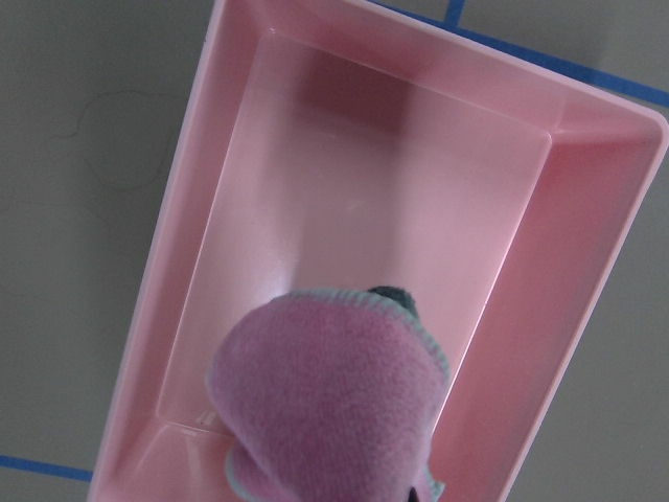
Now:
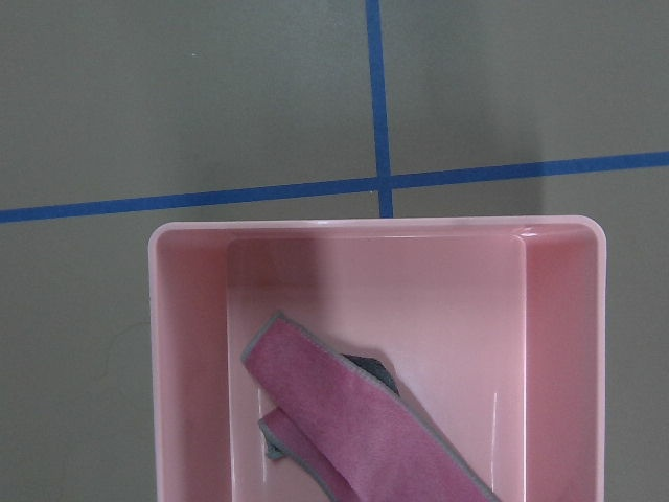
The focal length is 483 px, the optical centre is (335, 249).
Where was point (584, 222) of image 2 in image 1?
[656, 117]
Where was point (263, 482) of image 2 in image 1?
[223, 295]
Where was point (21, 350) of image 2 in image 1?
out of view
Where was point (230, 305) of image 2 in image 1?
[244, 104]
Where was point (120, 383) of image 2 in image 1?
[89, 150]
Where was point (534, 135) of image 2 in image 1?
[601, 40]
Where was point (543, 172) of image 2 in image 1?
[593, 80]
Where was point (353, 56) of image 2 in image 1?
out of view
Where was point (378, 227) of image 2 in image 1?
[476, 54]
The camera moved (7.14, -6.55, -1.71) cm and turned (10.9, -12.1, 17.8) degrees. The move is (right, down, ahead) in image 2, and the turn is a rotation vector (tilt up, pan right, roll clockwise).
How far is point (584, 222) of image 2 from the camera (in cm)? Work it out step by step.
In image 1: (656, 117)
Lens distortion: small
Without the rotation = (656, 117) rotated by (-10.9, 12.1, -17.8) degrees = (750, 80)
Disparity in x = 750 - 584 = 166 px
Pixels from centre = 750 - 335 = 415 px
Depth = (focal length * move right - pixels from centre * move ahead) / disparity = (483 * 7.14 - 415 * (-1.71)) / 166 = (3448.62 - (-709.65)) / 166 = 4158.27 / 166 = 25.0 cm
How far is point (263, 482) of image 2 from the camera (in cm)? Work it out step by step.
In image 1: (223, 295)
Lens distortion: small
Without the rotation = (223, 295) rotated by (-10.9, 12.1, -17.8) degrees = (357, 405)
Disparity in x = 357 - 263 = 94 px
Pixels from centre = 357 - 335 = 22 px
Depth = (focal length * move right - pixels from centre * move ahead) / disparity = (483 * 7.14 - 22 * (-1.71)) / 94 = (3448.62 - (-37.62)) / 94 = 3486.24 / 94 = 37.1 cm
